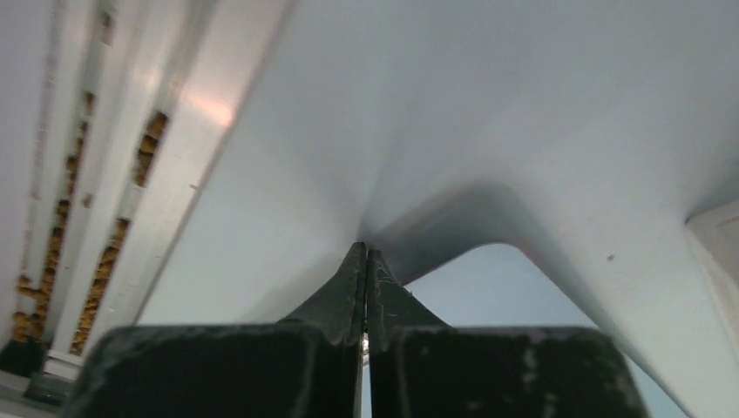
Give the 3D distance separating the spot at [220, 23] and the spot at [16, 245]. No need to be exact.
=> Approximately 0.22 m
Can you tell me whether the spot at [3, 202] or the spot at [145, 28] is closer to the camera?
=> The spot at [145, 28]
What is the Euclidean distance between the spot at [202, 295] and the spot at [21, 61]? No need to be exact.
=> Approximately 0.12 m
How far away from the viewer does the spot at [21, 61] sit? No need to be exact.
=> Approximately 0.15 m
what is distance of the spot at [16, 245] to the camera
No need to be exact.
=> Approximately 0.23 m
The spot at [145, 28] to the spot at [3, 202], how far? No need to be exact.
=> Approximately 0.15 m
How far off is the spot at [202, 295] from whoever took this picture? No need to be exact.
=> Approximately 0.18 m
